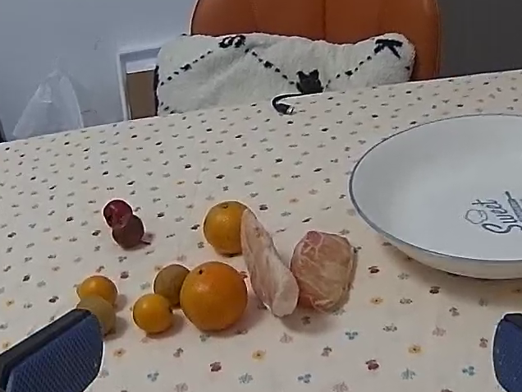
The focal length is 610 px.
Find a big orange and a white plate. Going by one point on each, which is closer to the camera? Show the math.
Big orange: at (216, 296), depth ≈ 36.4 cm
White plate: at (489, 196), depth ≈ 46.1 cm
Comparison: 36.4 < 46.1
Closer: big orange
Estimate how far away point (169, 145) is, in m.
0.654
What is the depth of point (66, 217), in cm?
53.7
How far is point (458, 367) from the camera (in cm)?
31.7
